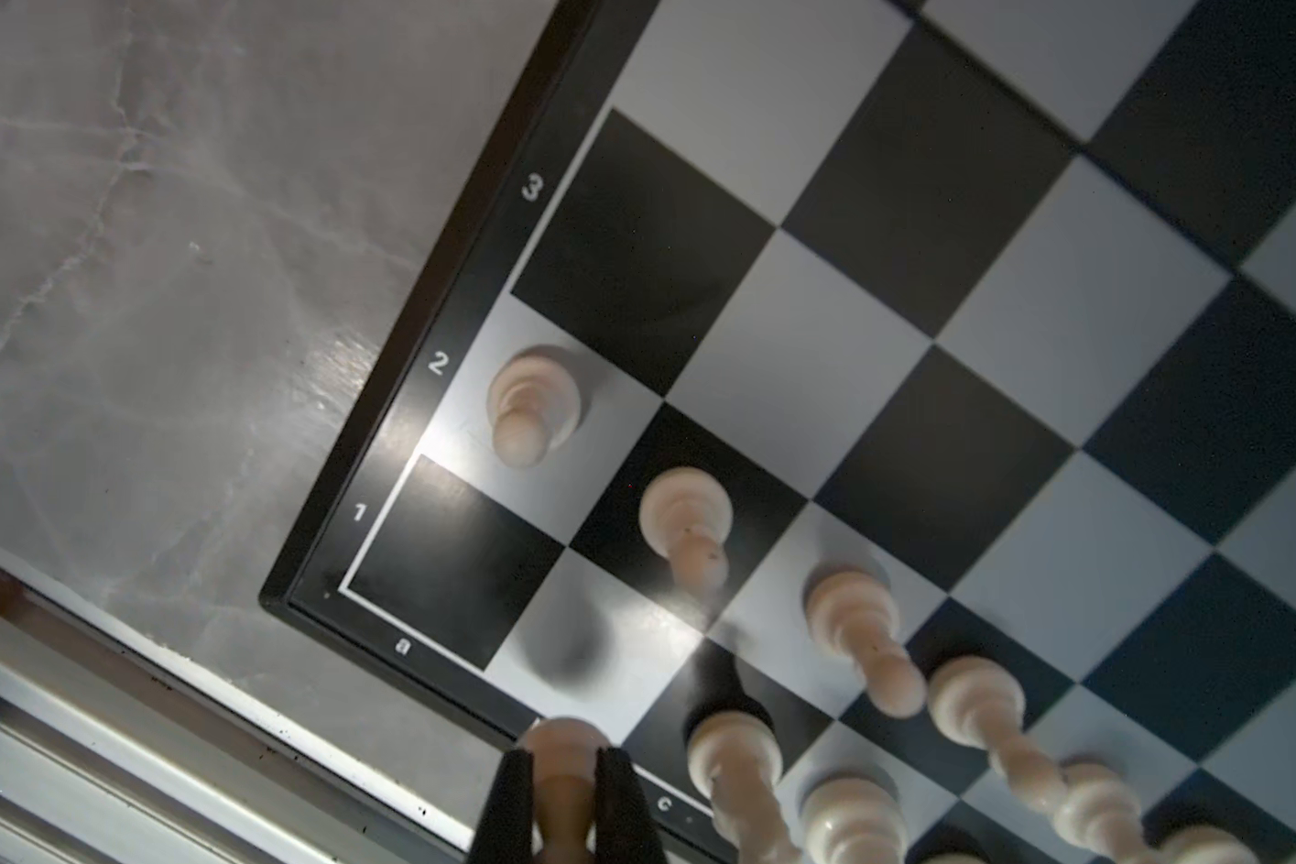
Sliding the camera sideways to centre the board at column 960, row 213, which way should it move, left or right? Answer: Right
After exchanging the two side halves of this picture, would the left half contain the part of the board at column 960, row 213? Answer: Yes
